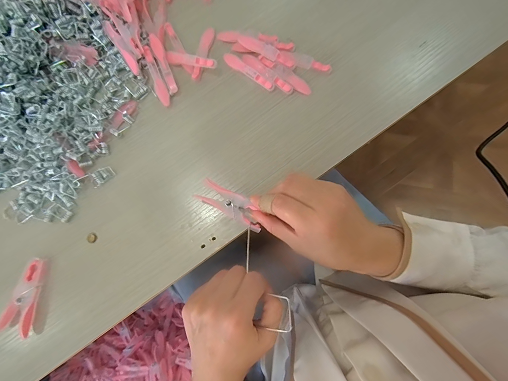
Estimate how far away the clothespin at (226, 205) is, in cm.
27.0
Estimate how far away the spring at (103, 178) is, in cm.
30.3
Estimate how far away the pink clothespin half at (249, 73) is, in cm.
32.1
